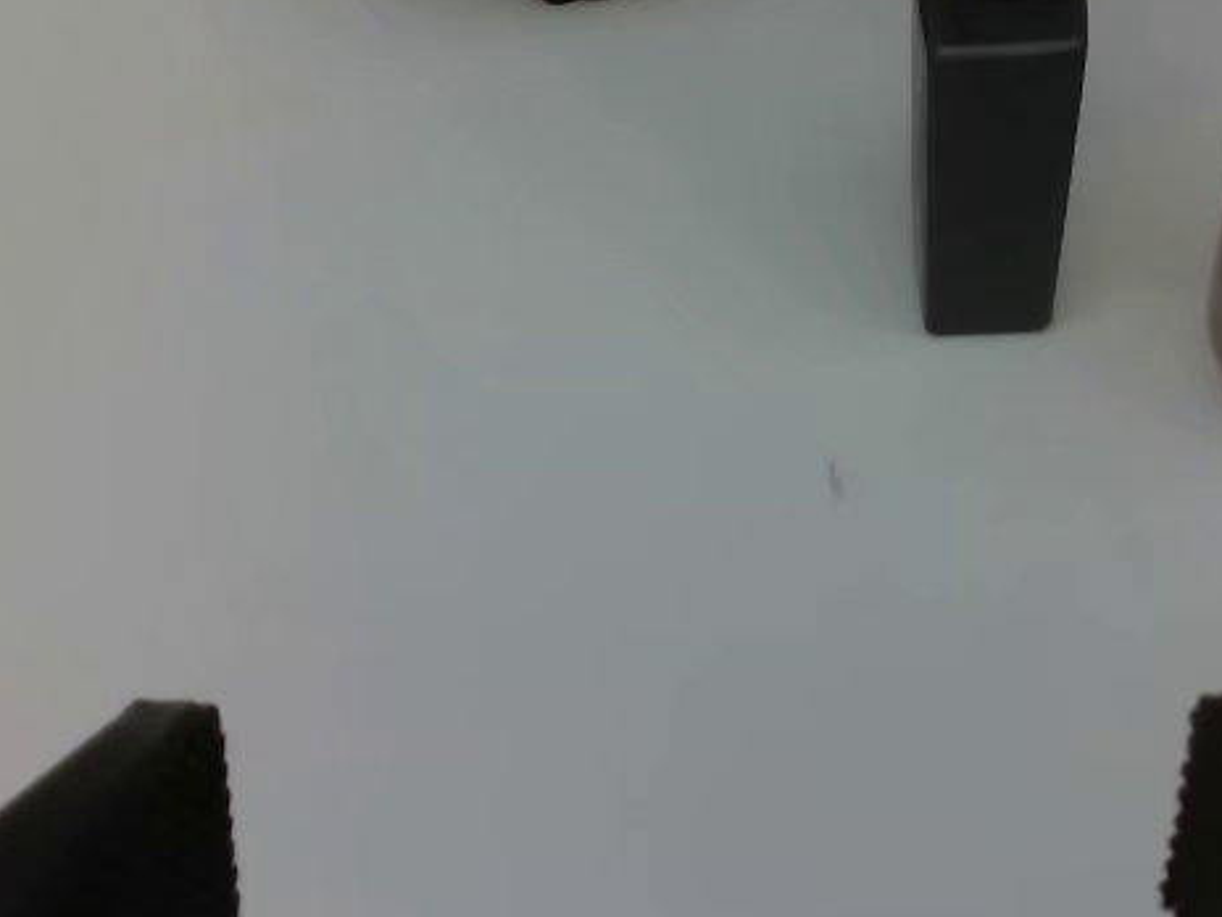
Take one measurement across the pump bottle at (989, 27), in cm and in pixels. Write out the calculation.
Real span ≈ 3.5 cm
Edges: (920, 27), (1086, 27)
Apparent span = 1086 - 920 = 166 px
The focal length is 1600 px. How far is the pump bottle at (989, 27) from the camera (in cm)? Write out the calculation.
Distance = focal length · real span / apparent span = 1600 · 3.5 / 166 = 33.7 cm
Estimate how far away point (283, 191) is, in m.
0.48
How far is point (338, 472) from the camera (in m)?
0.42
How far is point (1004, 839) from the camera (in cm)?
34.9
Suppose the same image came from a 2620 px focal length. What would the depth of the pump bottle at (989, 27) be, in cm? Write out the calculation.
Distance = focal length · real span / apparent span = 2620 · 3.5 / 166 = 55.2 cm
